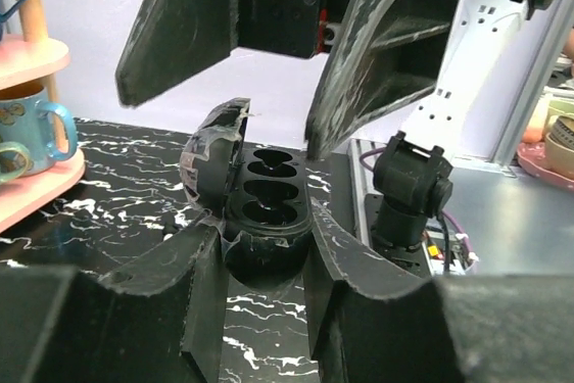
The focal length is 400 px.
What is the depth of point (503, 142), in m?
0.766
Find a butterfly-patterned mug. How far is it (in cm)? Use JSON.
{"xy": [15, 113], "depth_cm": 50.2}
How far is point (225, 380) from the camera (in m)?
0.093
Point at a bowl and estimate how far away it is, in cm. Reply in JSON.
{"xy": [573, 164], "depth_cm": 69.6}
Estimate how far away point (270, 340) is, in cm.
39.7
